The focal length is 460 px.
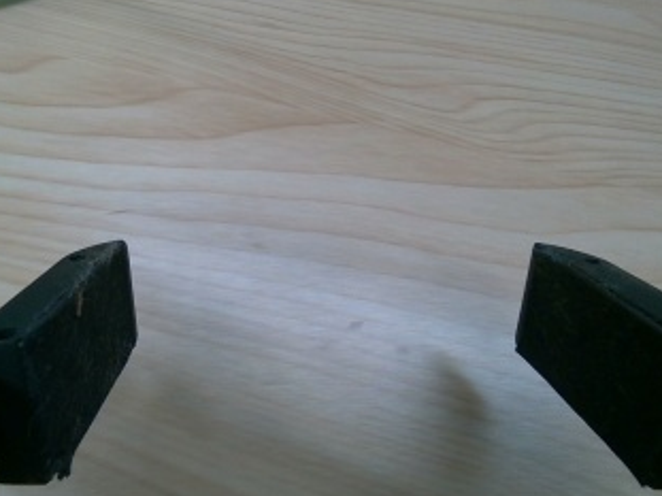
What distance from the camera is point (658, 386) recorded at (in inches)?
2.66

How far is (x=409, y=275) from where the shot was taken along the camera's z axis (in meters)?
0.128

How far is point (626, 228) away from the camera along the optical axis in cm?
14.3

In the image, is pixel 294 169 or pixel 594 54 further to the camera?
pixel 594 54

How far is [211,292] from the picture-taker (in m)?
0.119

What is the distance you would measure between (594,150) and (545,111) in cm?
2.1

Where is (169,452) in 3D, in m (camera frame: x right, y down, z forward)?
(-0.036, 0.045, 0.099)

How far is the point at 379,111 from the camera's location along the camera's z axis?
0.159 metres

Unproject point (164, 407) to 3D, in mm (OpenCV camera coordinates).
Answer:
(-38, 37, 103)

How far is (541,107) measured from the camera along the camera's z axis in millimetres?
166

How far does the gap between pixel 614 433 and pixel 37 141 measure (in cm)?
16.3

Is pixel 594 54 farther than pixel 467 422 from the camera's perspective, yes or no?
Yes

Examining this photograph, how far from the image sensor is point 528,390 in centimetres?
11.5

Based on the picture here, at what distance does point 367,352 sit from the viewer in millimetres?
115

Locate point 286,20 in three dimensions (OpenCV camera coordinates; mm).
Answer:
(-18, -89, 180)

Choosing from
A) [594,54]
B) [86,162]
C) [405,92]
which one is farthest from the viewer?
[594,54]

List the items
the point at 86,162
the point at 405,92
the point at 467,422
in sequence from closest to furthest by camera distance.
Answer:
the point at 467,422, the point at 86,162, the point at 405,92

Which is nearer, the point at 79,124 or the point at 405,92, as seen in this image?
the point at 79,124

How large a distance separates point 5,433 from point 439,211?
117 mm

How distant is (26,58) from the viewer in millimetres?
157

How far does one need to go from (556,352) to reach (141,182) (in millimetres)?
115

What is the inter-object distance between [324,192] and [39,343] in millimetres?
93

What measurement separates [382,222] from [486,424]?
58mm
